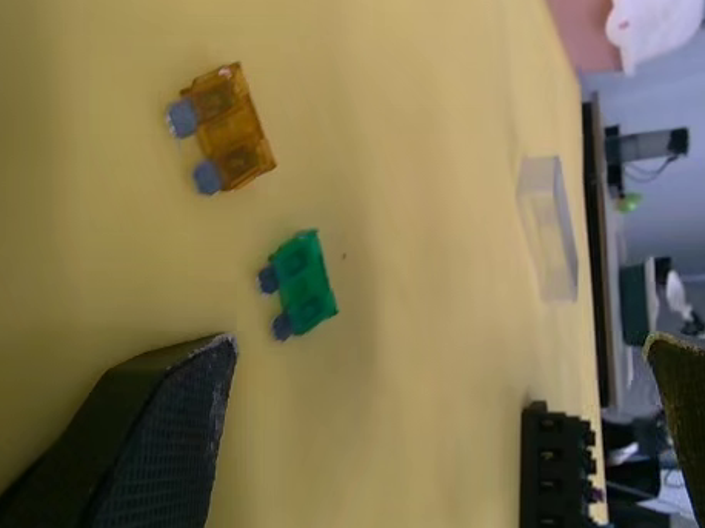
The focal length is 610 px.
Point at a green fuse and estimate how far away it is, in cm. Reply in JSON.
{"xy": [294, 271], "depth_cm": 12.0}
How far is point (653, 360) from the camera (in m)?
0.10
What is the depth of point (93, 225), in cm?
8.3
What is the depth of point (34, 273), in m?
0.07
